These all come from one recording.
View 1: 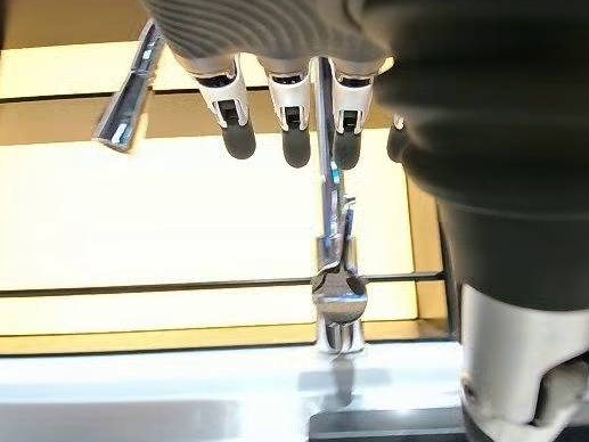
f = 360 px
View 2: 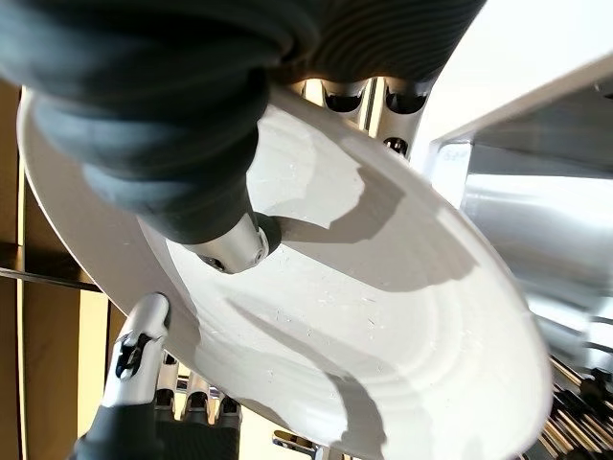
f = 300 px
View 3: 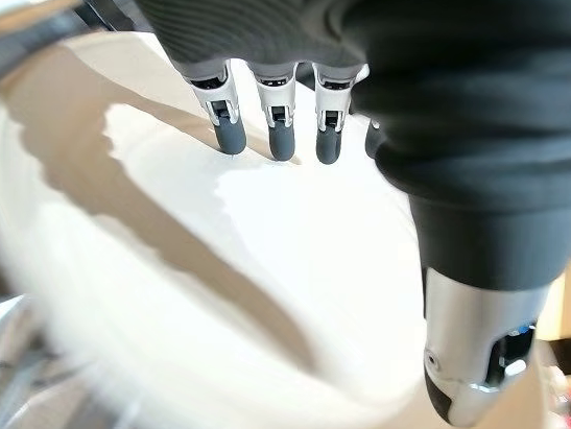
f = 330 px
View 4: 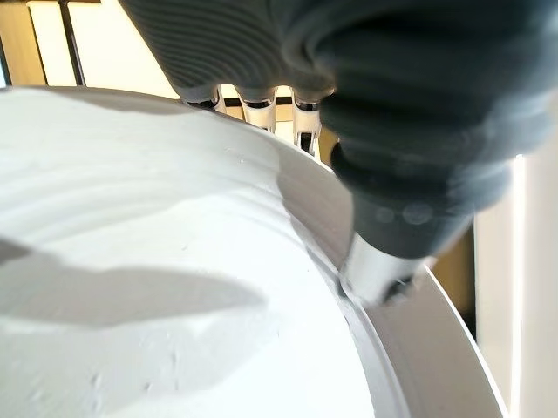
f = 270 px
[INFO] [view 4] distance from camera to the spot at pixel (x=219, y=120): 10.4 cm
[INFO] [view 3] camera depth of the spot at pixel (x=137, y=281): 12.4 cm
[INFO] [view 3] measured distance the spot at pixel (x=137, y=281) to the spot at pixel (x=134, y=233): 2.2 cm
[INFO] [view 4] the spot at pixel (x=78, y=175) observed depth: 10.4 cm
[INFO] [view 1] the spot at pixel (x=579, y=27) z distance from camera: 4.5 cm
